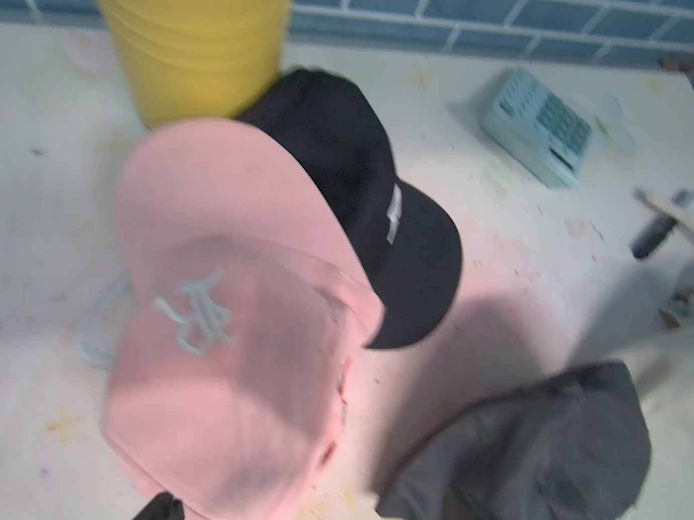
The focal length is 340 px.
Q1. Would it be a mistake to say the black cap at 313,111 is farther from the camera than the calculator at 528,121?
A1. yes

Q2. Viewed in portrait after a clockwise quarter-turn, does the calculator at 528,121 lie toward the bottom or top?
A2. bottom

Q3. Would pushing the calculator at 528,121 to the left, as seen from the camera, move it toward the black cap at 313,111?
A3. yes

